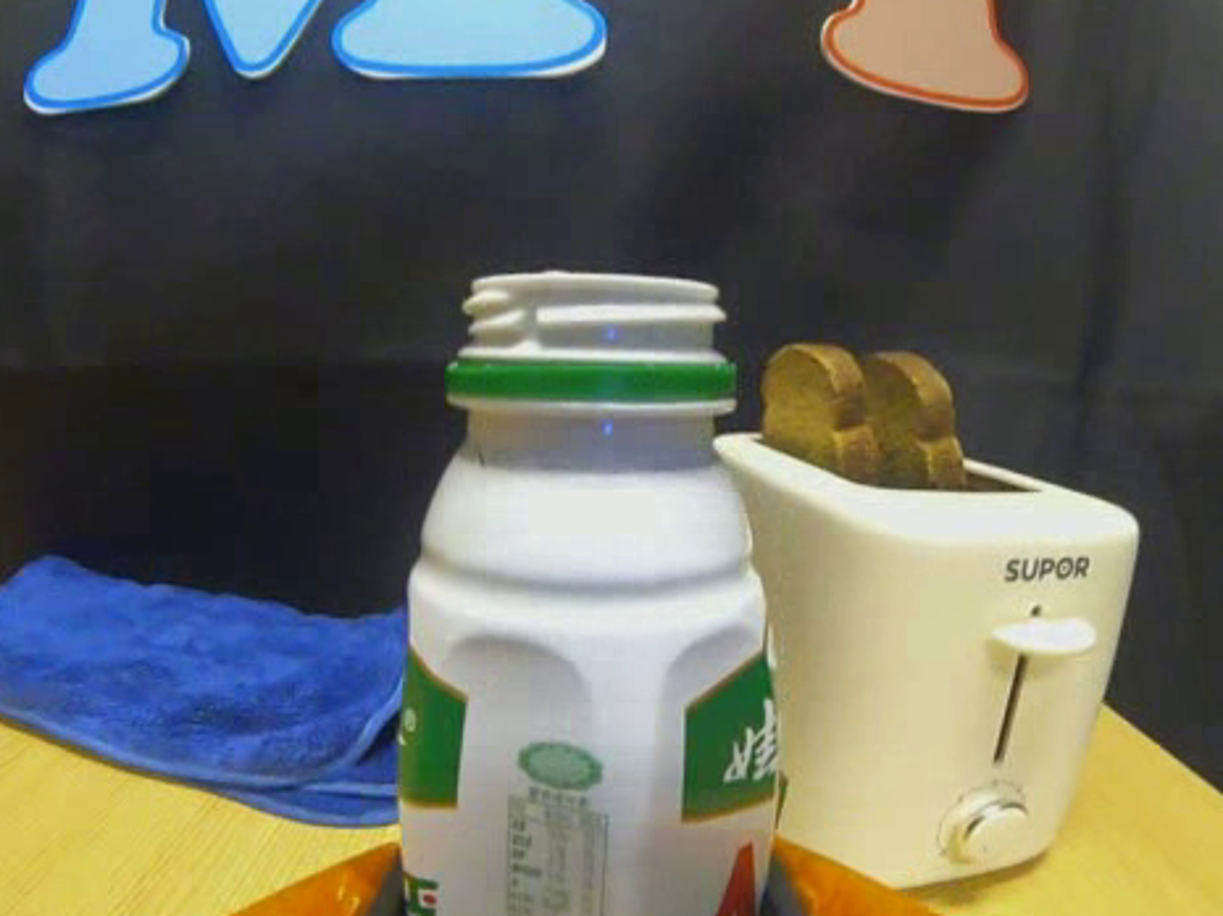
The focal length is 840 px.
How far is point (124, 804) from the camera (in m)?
0.289
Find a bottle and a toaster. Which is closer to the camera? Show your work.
Bottle: pixel (587, 730), depth: about 8.9 cm
Toaster: pixel (950, 593), depth: about 21.8 cm
Depths: 8.9 < 21.8
Closer to the camera: bottle
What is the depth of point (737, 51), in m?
0.396
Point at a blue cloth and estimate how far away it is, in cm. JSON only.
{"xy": [224, 690], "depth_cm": 35.2}
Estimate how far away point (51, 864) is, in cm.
23.7
